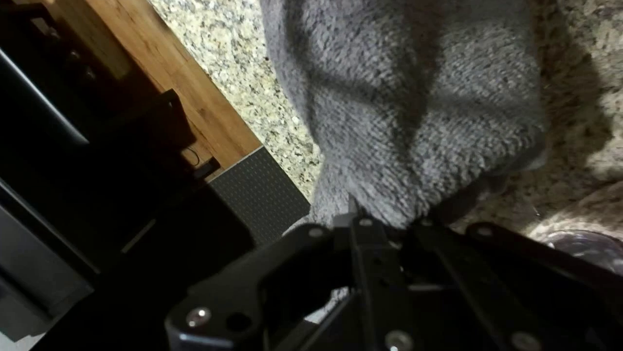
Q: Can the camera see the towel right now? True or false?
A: true
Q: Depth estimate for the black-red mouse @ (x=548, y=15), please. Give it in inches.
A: not in view
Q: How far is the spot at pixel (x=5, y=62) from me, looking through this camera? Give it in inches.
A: 38.1 in
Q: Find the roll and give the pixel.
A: no roll in this image
